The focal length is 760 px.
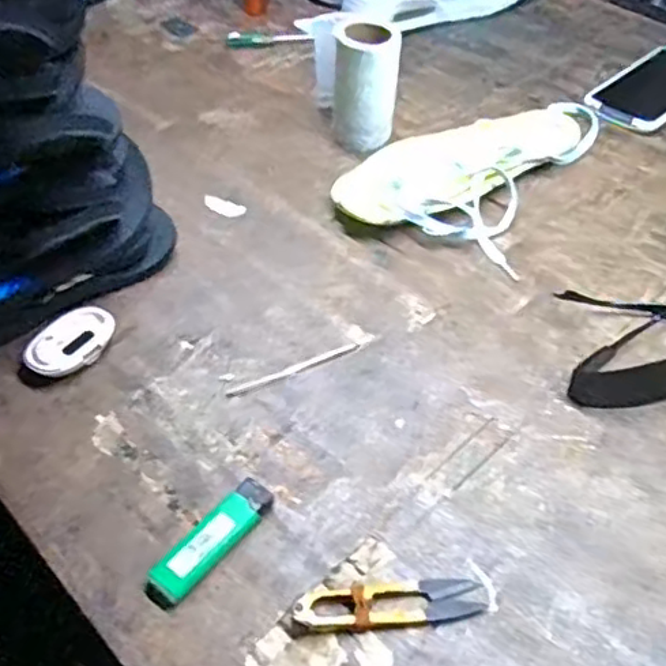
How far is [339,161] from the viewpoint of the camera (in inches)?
26.55

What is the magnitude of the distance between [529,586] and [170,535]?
202 millimetres

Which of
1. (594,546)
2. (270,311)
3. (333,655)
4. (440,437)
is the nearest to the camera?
(333,655)

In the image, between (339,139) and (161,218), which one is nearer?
(161,218)

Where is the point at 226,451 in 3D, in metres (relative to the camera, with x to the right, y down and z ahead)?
(-0.067, 0.074, 0.474)

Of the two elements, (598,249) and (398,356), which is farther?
(598,249)

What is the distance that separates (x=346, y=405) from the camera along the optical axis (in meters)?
0.497

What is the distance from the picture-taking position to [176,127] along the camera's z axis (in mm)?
710

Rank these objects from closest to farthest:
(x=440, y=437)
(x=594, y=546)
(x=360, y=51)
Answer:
1. (x=594, y=546)
2. (x=440, y=437)
3. (x=360, y=51)

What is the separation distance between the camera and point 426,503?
451 millimetres

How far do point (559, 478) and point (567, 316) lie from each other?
0.140 meters

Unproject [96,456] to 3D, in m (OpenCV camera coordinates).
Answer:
(-0.146, 0.076, 0.465)

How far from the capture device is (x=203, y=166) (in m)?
0.673

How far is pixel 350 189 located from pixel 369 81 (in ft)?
0.325

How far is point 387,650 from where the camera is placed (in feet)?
1.286

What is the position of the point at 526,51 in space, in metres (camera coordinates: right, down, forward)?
(0.208, -0.303, 0.814)

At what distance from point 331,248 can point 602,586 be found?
1.029 ft

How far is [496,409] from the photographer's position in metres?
0.497

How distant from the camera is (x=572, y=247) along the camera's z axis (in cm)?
60.2

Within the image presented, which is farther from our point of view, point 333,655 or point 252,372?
point 252,372

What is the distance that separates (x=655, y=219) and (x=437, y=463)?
308 mm

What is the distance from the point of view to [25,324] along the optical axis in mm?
521

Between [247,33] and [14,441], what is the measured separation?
0.523m
